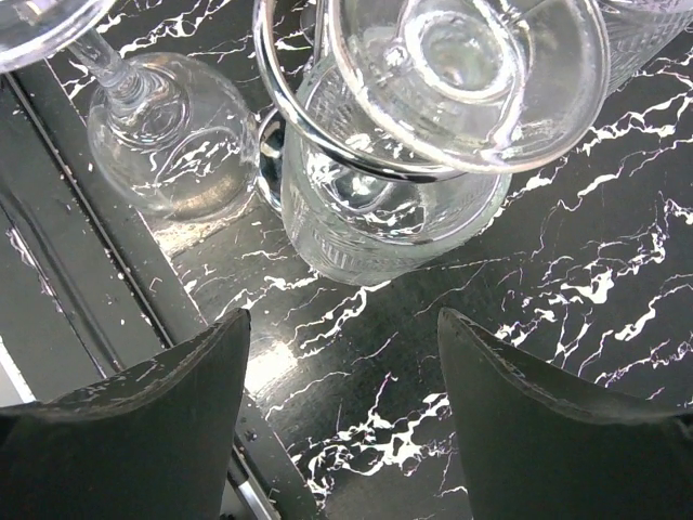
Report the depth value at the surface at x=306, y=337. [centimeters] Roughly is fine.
Approximately 41 cm.

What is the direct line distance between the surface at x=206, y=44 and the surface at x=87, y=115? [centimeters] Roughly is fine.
I'd say 14 cm.

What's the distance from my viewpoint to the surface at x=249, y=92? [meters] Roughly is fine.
Roughly 0.43 m from the viewpoint.

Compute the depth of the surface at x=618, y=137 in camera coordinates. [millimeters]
453 mm.

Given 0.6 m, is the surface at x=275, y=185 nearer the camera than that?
yep

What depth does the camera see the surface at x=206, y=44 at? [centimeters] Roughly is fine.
43 cm or so.

